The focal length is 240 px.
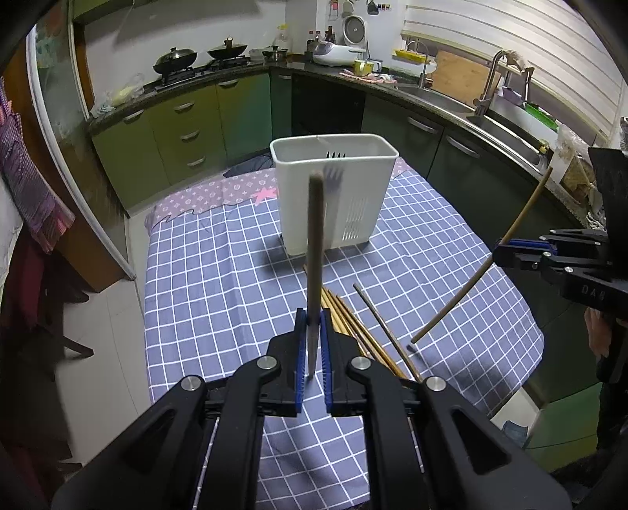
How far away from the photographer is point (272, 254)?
357 mm

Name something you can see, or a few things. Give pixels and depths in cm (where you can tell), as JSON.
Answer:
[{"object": "chopstick", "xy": [315, 251]}, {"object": "checked counter", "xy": [204, 283], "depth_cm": 32.2}, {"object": "bin", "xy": [334, 196], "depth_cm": 28.0}]

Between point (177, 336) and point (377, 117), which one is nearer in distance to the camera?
point (177, 336)

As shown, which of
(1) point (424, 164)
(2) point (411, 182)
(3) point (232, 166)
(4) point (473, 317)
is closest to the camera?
(4) point (473, 317)

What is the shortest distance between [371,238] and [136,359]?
115.8 centimetres

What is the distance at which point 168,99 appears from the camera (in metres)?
1.048

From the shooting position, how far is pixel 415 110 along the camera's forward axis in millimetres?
738

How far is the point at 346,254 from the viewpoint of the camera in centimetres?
36.1

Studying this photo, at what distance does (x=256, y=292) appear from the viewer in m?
0.317

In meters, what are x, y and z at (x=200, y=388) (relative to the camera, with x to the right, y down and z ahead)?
(-0.033, 0.039, 0.059)

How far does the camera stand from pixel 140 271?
115.6 centimetres

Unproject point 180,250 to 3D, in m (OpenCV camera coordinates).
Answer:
(-0.216, -0.011, 0.357)

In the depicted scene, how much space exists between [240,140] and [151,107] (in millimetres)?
745

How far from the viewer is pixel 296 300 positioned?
1.024ft

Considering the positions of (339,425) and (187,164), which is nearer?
(339,425)

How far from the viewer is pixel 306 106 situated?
124.7cm

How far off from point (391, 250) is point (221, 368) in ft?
0.968

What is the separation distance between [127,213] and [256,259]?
1720mm
